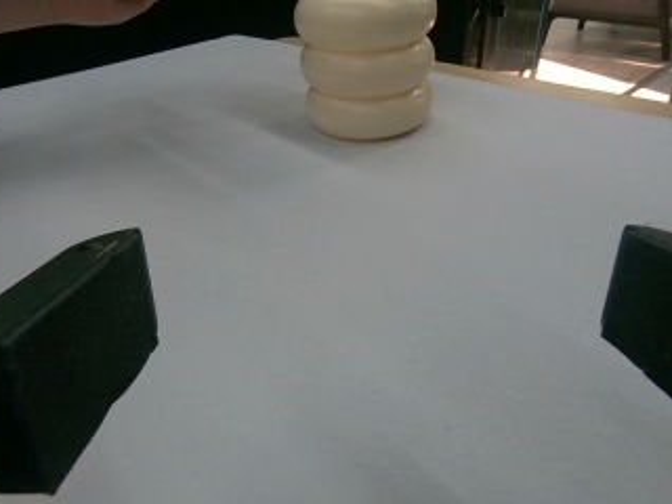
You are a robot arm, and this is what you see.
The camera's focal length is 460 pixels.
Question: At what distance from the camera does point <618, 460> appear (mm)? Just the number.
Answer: 141

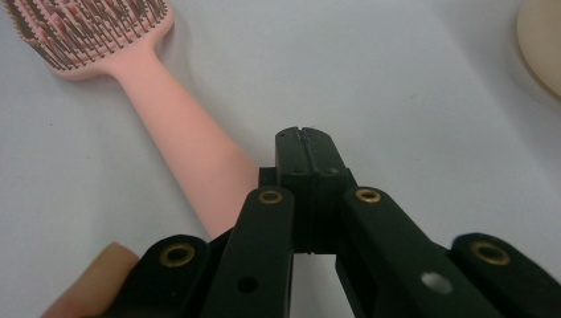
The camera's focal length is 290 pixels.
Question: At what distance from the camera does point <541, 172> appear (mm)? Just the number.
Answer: 131

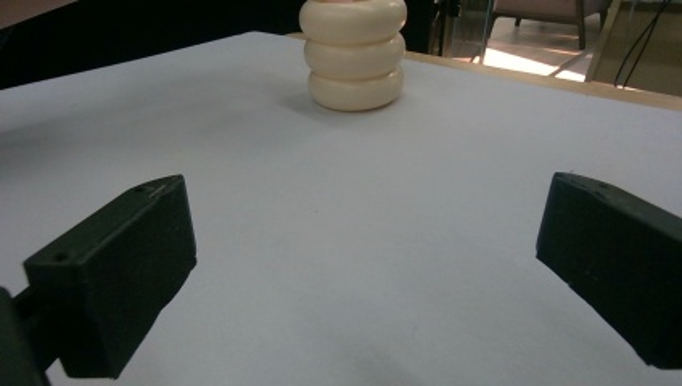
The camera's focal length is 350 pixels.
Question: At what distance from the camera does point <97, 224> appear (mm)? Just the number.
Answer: 65

